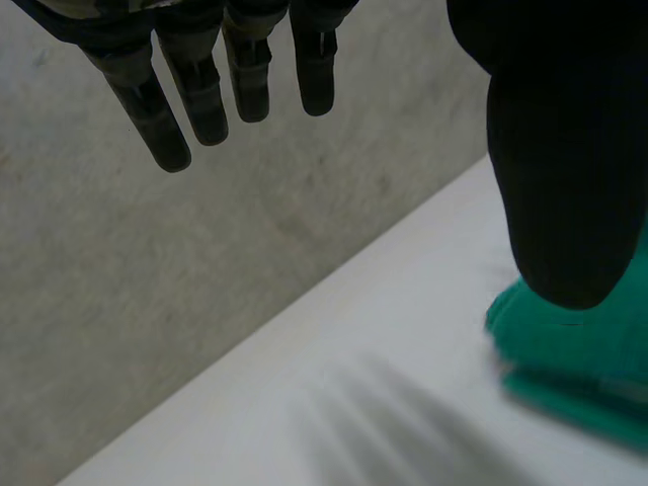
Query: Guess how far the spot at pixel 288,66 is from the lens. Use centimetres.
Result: That's 64.0 cm.
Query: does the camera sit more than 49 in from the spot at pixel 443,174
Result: No.
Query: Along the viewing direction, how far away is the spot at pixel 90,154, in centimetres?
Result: The camera is 56.0 cm from the spot at pixel 90,154.
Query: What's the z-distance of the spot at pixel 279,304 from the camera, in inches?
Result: The camera is 25.8 in from the spot at pixel 279,304.
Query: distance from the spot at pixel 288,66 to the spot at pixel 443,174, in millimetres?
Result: It's about 339 mm.
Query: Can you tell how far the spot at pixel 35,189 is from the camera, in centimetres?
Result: Looks like 54.1 cm.
